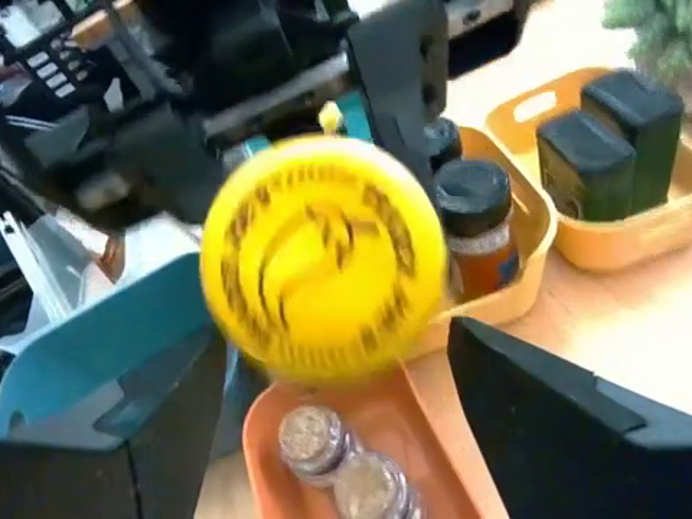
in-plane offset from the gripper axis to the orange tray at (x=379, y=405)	Right by 0.043 metres, down by 0.145 metres.
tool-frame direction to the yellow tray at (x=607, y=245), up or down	Down.
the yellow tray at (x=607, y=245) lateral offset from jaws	Right by 0.178 metres.
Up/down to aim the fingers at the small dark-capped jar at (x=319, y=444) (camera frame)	Down.
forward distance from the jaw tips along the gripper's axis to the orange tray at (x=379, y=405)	0.163 metres.
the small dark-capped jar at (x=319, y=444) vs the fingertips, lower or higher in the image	Lower.
